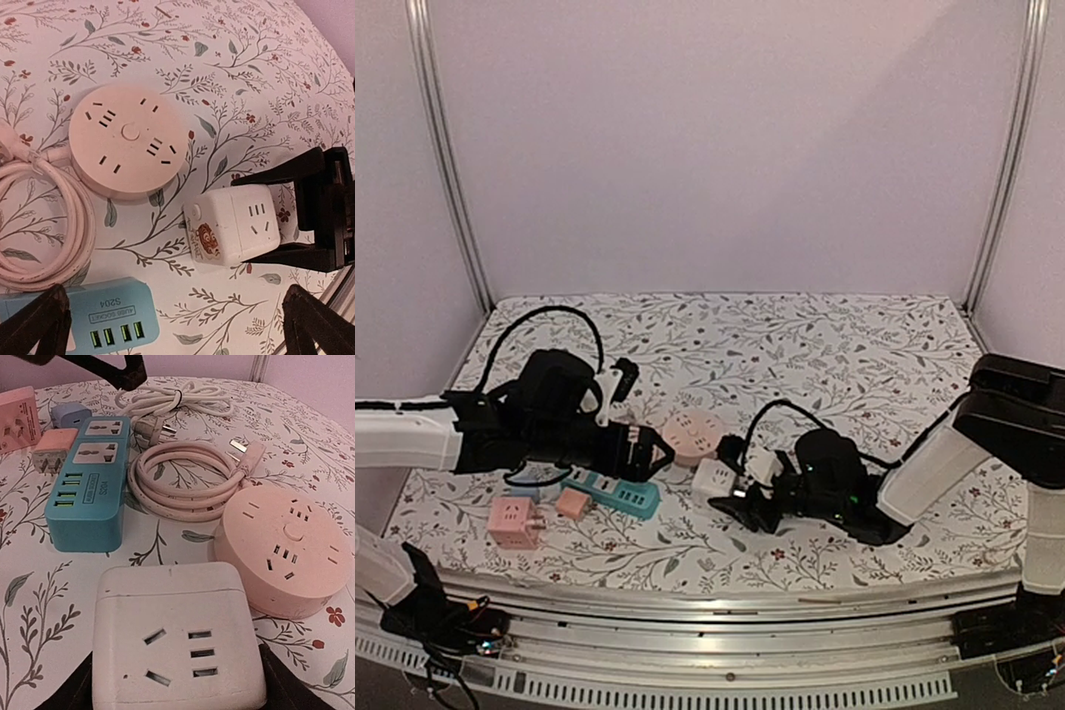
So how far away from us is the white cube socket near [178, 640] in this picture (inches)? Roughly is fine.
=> 3
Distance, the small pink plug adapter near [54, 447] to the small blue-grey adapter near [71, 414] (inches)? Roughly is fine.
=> 3
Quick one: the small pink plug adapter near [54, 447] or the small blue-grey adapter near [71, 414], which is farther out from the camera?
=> small blue-grey adapter
